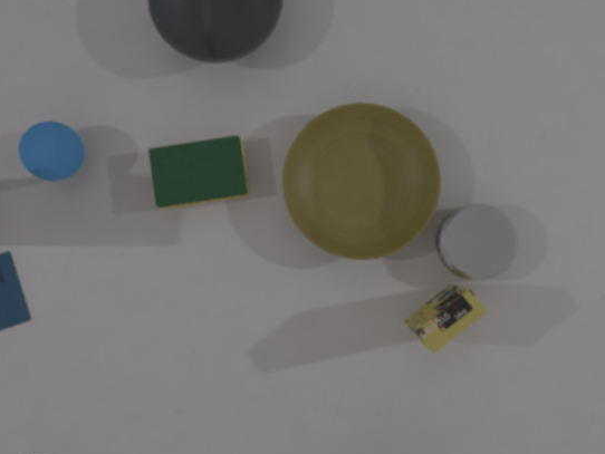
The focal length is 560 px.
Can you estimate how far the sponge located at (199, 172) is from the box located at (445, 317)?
~31.1cm

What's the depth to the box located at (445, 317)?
~55.0cm

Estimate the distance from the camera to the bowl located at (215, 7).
~66.7cm

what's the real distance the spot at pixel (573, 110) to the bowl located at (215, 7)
~43.7cm

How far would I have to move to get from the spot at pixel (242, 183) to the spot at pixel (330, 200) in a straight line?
~10.3cm

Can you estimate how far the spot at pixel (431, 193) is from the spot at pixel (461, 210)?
~3.8cm

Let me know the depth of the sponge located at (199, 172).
~63.5cm

